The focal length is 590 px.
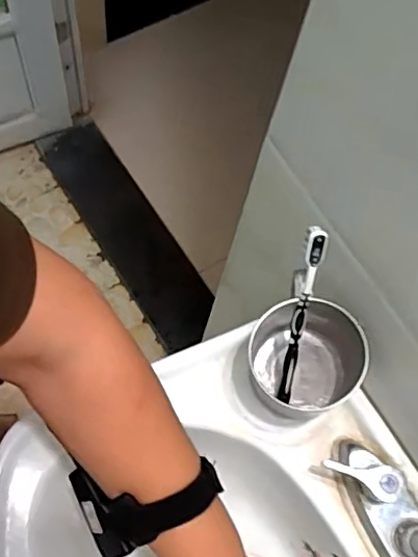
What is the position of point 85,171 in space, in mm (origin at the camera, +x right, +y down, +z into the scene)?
(-316, -269, 1506)

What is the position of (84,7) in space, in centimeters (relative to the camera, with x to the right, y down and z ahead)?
(-30.6, -65.7, 147.6)

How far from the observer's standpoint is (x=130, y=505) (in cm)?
35.6

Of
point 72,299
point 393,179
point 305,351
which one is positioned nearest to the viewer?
point 72,299

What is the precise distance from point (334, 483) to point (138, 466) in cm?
24.0

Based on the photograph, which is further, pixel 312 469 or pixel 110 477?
pixel 312 469

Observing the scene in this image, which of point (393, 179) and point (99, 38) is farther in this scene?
point (99, 38)

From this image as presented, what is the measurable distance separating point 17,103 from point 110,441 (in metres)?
1.203

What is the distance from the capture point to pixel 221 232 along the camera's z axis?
1677 mm

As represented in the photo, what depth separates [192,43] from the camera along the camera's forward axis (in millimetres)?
1781

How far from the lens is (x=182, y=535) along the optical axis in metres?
0.354

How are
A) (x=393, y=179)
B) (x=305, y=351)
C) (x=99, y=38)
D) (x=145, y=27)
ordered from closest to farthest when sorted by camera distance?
(x=393, y=179) < (x=305, y=351) < (x=99, y=38) < (x=145, y=27)

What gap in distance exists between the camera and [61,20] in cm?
127.4

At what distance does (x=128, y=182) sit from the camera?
149.4 cm

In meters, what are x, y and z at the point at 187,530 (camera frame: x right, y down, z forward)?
(-0.013, 0.156, 0.354)

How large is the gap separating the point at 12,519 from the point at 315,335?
31.5 cm

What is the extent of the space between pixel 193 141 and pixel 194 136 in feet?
0.052

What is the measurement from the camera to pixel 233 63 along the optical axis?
1788 mm

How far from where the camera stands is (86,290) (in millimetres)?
327

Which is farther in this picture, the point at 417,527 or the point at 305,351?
the point at 305,351

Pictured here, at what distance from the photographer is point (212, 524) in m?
0.364

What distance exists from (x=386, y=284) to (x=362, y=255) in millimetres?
28

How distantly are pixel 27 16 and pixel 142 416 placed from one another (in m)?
1.083
